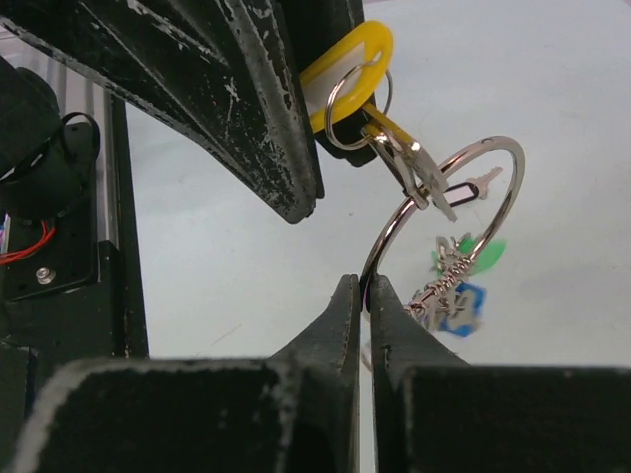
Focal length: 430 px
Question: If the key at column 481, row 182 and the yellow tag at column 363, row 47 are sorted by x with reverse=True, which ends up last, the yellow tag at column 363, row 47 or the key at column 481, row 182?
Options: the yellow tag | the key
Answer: the yellow tag

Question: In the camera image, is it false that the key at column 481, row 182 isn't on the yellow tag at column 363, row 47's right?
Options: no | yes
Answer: yes

